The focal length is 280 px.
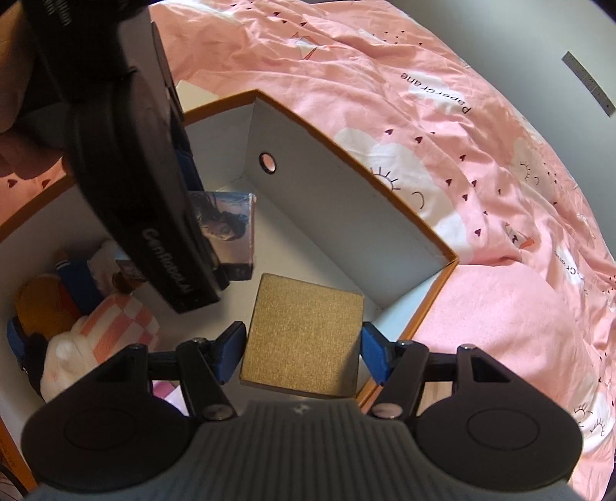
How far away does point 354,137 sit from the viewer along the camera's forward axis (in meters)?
0.354

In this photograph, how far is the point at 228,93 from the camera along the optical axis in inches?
13.06

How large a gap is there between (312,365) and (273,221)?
197 mm

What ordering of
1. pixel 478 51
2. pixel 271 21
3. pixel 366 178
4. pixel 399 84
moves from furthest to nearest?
1. pixel 478 51
2. pixel 399 84
3. pixel 271 21
4. pixel 366 178

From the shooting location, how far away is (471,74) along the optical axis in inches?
20.80

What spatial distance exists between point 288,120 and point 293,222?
0.110 meters

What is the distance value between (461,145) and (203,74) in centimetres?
44.7

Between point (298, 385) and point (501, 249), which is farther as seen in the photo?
point (501, 249)

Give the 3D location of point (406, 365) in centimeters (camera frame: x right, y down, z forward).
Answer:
(3.0, 3.1, 7.7)

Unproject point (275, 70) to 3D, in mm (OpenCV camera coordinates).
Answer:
(-44, -296, 384)

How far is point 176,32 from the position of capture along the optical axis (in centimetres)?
28.5

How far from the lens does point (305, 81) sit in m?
0.377

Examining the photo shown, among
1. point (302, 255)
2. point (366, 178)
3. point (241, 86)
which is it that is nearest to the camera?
point (366, 178)

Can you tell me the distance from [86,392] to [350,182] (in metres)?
0.210

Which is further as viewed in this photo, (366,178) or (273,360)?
(366,178)

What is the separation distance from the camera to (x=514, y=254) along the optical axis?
0.360 m

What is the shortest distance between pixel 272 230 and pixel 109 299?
17.1 centimetres

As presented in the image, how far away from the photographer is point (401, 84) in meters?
0.512

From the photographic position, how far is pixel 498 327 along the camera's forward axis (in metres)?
0.243

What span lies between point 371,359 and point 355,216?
14.6 cm

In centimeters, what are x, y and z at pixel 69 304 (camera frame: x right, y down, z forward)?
(-17.2, 3.3, 16.0)

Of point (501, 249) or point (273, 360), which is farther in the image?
point (501, 249)

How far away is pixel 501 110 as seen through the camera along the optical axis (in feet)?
1.653
